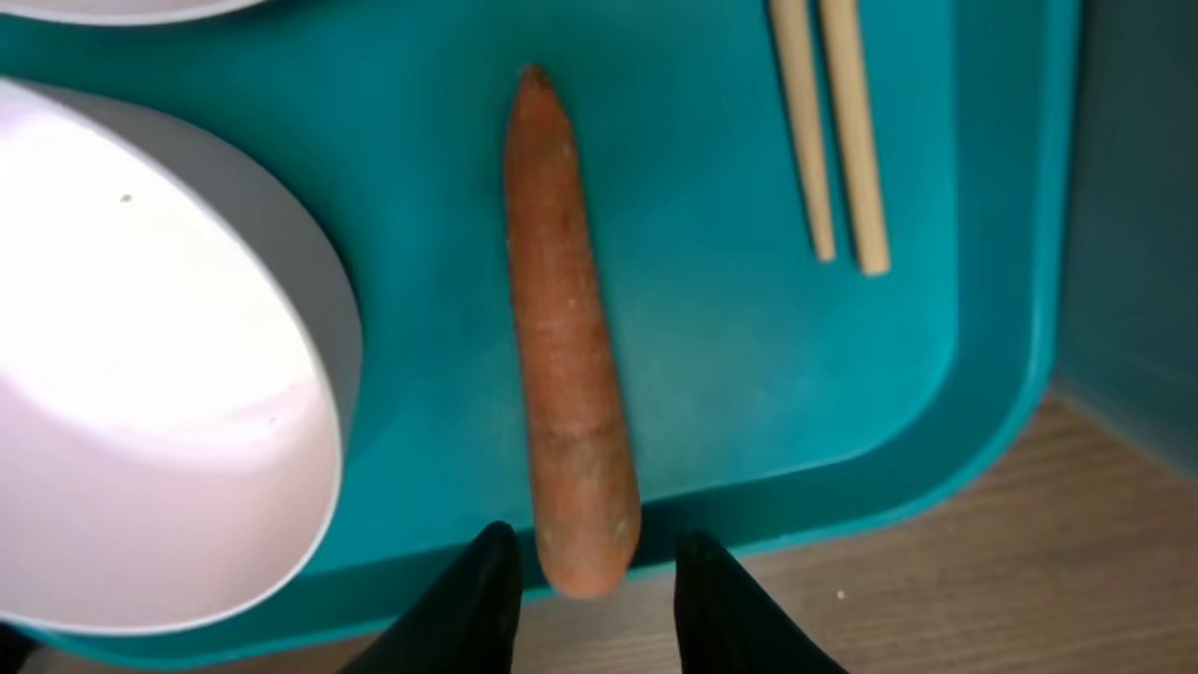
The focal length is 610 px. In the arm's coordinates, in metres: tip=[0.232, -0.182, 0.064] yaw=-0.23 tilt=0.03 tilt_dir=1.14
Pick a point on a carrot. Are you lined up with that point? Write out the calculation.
Carrot: pixel (581, 457)
Spot straight below the gripper: (595, 403)
Error right in the picture ≈ -0.003 m
Error up in the picture ≈ -0.012 m
Picture right, in the arm's axes = (cos(yaw), sin(yaw)) = (cos(-0.23), sin(-0.23)) = (0.974, -0.228)
Picture up, in the arm's axes = (-sin(yaw), cos(yaw)) = (0.228, 0.974)
Move = error right · picture right + error up · picture up = -0.003 · (0.974, -0.228) + (-0.012) · (0.228, 0.974) = (-0.006, -0.011) m
New position = tip + move = (0.232, -0.182) + (-0.006, -0.011) = (0.226, -0.193) m
Distance to move = √((-0.006)² + (-0.011)²) = 0.013 m
Lined up (within 0.02 m)? 0.013 < 0.02, so yes
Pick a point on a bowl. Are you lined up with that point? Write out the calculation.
Bowl: pixel (180, 336)
Spot straight below the gripper: (595, 403)
Error right in the picture ≈ -0.105 m
Error up in the picture ≈ 0.007 m
Picture right, in the arm's axes = (cos(yaw), sin(yaw)) = (cos(-0.23), sin(-0.23)) = (0.974, -0.228)
Picture up, in the arm's axes = (-sin(yaw), cos(yaw)) = (0.228, 0.974)
Move = error right · picture right + error up · picture up = -0.105 · (0.974, -0.228) + 0.007 · (0.228, 0.974) = (-0.101, 0.031) m
New position = tip + move = (0.232, -0.182) + (-0.101, 0.031) = (0.131, -0.151) m
Distance to move = √((-0.101)² + 0.031²) = 0.106 m
Lined up (within 0.02 m)? 0.106 ≥ 0.02, so no
